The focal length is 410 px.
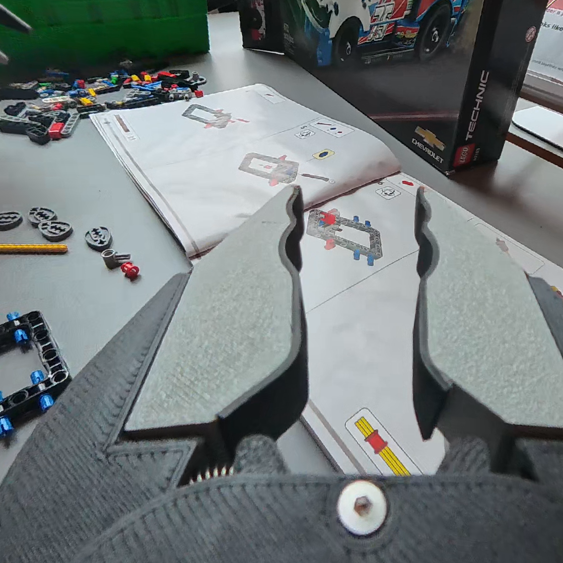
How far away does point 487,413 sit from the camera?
63mm

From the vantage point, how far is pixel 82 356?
242 millimetres

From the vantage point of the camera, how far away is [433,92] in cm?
31.4

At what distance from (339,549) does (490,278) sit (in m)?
0.062

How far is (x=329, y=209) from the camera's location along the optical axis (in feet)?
1.000

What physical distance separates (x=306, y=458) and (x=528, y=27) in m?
0.327

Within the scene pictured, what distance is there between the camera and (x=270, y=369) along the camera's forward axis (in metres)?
0.075

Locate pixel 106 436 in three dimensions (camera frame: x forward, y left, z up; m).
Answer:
(0.071, 0.025, -0.022)

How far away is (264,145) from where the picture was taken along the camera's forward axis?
1.249 feet

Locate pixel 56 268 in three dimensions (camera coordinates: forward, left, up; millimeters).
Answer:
(291, 136, 12)

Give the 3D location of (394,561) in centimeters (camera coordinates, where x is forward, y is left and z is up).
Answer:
(4.8, -1.3, -3.1)

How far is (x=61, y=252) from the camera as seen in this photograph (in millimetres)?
301

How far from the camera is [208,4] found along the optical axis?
782 mm

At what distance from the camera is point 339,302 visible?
0.242m
